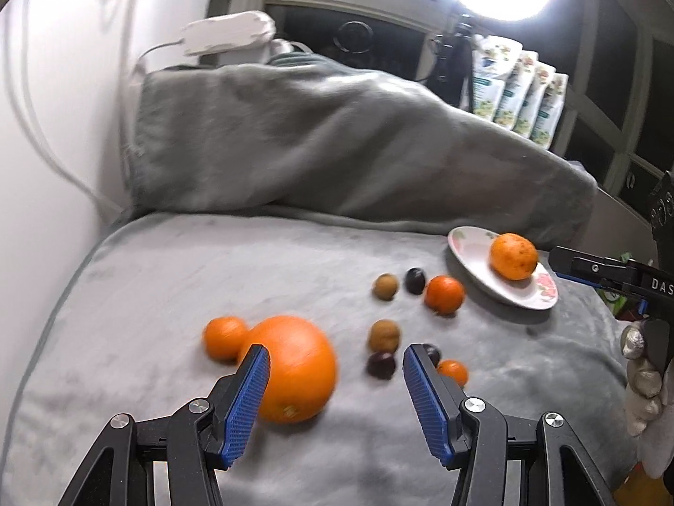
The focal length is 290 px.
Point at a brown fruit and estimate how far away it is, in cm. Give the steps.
Location: (384, 335)
Opposite edges: (369, 334), (400, 337)
Size in pixels = √((400 − 369)² + (337 − 334)²) = 31 px
Real size ≈ 2.5 cm
Depth = focal length × real size ÷ size in pixels = 290 × 2.5 ÷ 31 = 23.4 cm
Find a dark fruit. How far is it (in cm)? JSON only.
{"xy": [382, 364], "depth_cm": 20.6}
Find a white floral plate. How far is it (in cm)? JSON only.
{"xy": [470, 245], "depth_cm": 38.3}
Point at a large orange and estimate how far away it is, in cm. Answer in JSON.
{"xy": [302, 381], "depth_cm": 14.9}
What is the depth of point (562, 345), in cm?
26.5
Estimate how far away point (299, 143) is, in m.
0.312
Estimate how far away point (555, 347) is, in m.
0.260
